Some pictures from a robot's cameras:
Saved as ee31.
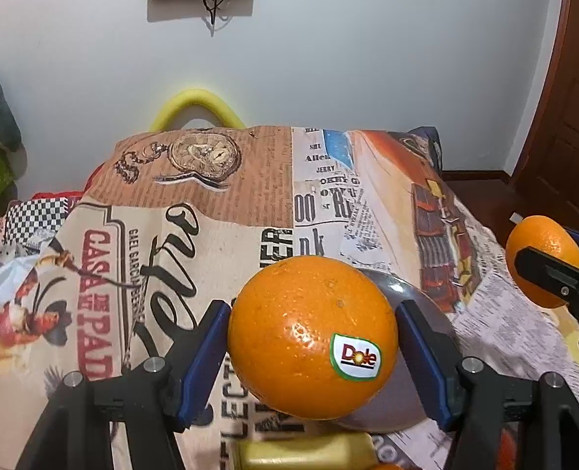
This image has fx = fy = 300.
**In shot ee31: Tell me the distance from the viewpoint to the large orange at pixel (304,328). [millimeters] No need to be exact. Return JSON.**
{"estimate_mm": 89}

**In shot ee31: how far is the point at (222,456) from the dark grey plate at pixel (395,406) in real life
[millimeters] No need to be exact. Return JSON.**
{"estimate_mm": 152}

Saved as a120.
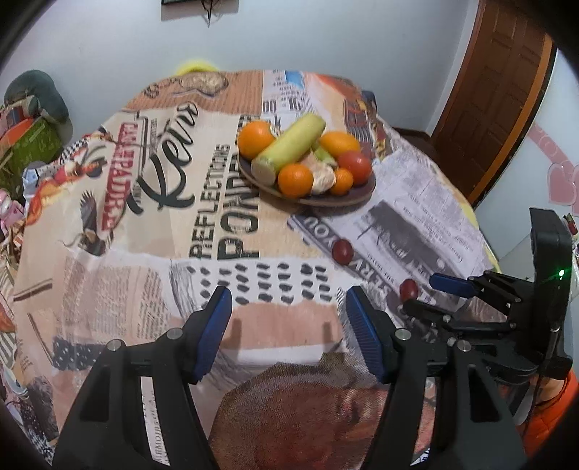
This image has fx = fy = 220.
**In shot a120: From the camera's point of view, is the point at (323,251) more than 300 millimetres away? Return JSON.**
{"estimate": false}

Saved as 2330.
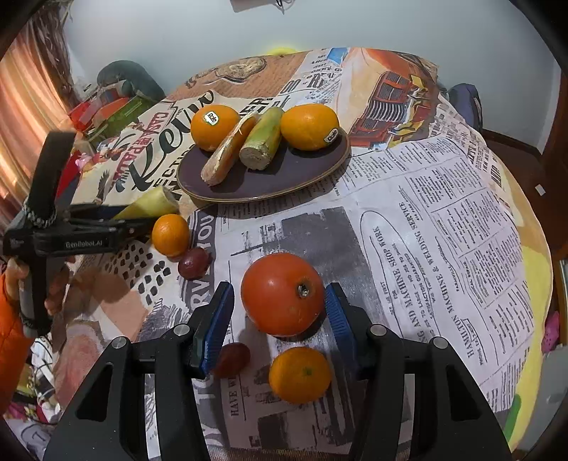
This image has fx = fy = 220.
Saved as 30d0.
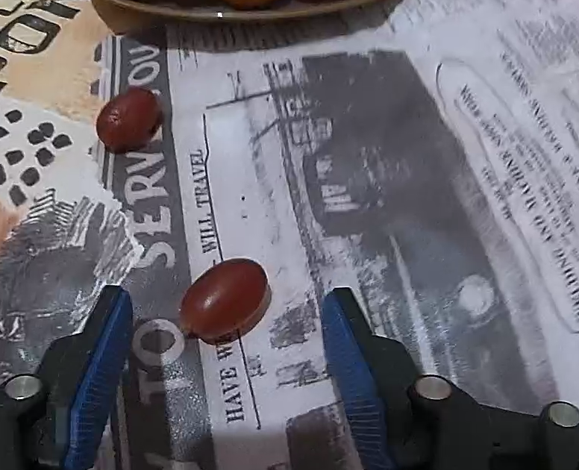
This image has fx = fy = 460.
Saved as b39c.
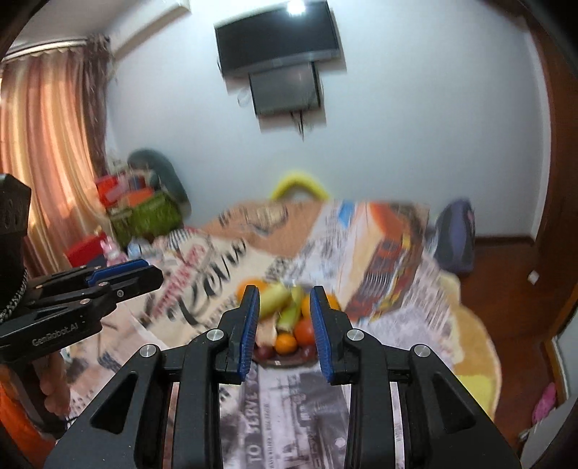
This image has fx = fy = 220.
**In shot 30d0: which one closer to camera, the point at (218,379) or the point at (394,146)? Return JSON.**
{"estimate": "point at (218,379)"}

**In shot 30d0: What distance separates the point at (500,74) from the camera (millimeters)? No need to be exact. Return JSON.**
{"estimate_mm": 193}

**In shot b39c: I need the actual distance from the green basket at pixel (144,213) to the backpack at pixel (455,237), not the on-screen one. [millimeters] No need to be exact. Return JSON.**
{"estimate_mm": 2052}

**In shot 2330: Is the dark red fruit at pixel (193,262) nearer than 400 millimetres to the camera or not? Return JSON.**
{"estimate": true}

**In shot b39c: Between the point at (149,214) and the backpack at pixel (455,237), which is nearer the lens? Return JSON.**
{"estimate": "backpack at pixel (455,237)"}

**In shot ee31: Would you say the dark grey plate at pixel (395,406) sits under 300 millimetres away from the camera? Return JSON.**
{"estimate": true}

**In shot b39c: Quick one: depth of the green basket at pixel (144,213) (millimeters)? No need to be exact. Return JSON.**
{"estimate_mm": 1370}

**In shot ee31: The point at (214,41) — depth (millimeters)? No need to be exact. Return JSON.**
{"estimate_mm": 971}

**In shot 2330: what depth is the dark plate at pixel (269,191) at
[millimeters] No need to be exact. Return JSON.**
{"estimate_mm": 183}

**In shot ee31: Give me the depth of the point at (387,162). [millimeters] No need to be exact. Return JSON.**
{"estimate_mm": 507}

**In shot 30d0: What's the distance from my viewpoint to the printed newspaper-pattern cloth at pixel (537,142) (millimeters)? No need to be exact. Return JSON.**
{"estimate_mm": 176}

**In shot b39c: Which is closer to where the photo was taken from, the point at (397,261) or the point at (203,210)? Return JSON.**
{"estimate": "point at (397,261)"}

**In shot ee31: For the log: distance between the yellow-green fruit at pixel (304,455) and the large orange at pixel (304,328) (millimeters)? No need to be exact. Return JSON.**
{"estimate_mm": 159}

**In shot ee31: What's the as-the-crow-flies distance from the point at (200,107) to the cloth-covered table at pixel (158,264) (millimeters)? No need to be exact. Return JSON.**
{"estimate_mm": 1004}

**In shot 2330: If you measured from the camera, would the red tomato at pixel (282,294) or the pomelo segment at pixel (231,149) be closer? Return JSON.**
{"estimate": "red tomato"}

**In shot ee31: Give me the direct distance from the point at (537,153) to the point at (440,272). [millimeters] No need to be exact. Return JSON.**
{"estimate_mm": 1952}

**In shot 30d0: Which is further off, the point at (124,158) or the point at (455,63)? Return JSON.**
{"estimate": "point at (455,63)"}

